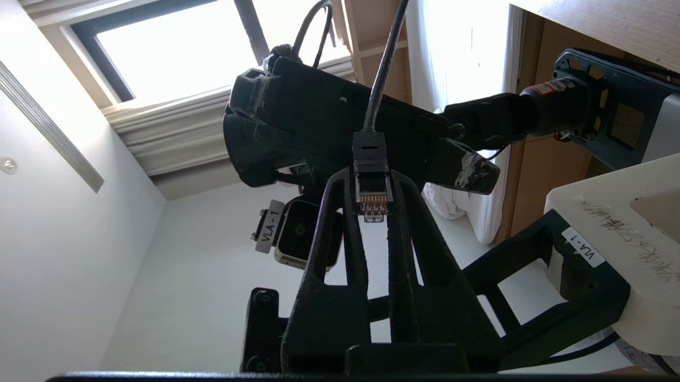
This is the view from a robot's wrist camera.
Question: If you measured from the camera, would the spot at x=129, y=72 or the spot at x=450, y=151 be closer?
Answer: The spot at x=450, y=151.

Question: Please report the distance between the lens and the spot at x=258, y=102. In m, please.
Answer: 0.193 m.

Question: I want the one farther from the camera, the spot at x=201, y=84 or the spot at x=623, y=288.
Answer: The spot at x=201, y=84.

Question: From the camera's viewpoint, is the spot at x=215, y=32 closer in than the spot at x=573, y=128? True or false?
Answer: False.

